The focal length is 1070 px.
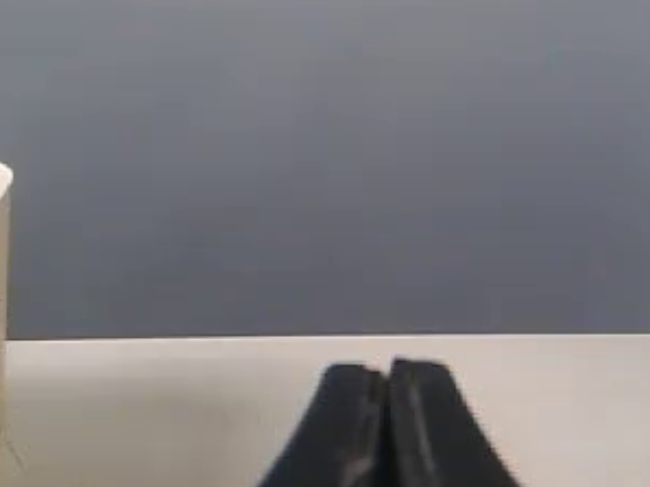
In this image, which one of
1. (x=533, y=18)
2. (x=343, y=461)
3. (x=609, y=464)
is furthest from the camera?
(x=533, y=18)

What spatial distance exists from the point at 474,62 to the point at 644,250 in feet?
0.776

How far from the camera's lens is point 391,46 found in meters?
0.901

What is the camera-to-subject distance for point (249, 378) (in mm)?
650

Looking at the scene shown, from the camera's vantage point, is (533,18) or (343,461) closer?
(343,461)

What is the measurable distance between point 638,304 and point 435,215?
8.23 inches

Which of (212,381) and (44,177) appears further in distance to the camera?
(44,177)

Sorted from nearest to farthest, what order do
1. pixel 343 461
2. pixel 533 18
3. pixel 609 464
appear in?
pixel 343 461, pixel 609 464, pixel 533 18

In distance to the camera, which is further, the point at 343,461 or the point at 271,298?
the point at 271,298

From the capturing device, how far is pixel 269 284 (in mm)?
977

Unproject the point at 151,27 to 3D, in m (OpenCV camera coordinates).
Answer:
(-0.144, -0.180, 0.895)

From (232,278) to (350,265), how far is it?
4.17 inches

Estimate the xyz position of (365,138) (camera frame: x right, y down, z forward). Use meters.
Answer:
(0.035, -0.091, 0.929)

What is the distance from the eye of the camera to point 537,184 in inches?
37.15

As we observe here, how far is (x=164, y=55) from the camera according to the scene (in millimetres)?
904

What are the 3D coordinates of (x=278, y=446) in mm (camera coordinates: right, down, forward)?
(-24, 106, 583)

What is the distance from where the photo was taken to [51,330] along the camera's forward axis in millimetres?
992

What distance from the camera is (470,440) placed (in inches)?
3.90

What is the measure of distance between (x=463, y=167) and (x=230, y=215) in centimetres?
21.0

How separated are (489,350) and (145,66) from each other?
40.0 centimetres

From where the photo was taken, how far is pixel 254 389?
0.639m

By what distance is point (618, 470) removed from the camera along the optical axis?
1.858 ft

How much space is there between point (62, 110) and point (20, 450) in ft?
1.348
